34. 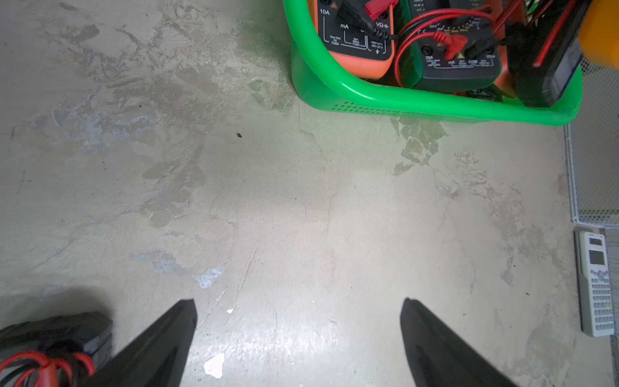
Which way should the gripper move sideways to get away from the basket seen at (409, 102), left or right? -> left
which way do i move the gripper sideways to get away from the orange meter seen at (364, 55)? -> left
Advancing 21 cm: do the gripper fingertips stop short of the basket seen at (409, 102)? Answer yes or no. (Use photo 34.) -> no
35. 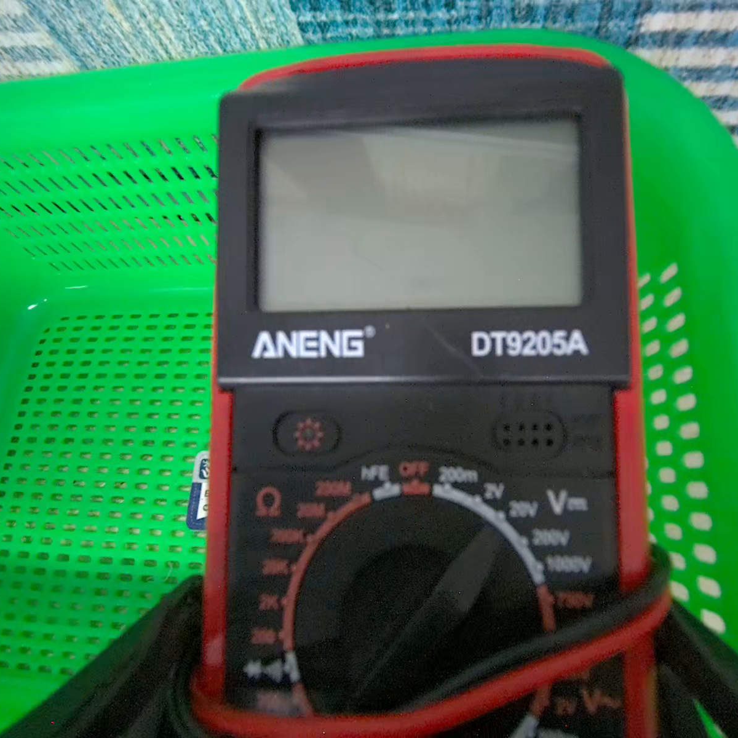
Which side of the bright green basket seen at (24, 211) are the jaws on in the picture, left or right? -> right
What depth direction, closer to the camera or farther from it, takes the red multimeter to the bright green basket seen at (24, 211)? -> farther
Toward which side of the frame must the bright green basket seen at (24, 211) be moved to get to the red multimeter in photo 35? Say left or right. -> right
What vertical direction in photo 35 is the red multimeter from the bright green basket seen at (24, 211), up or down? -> down
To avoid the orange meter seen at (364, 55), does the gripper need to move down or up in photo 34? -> down
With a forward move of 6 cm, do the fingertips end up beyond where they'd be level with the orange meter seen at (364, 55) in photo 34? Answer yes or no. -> no
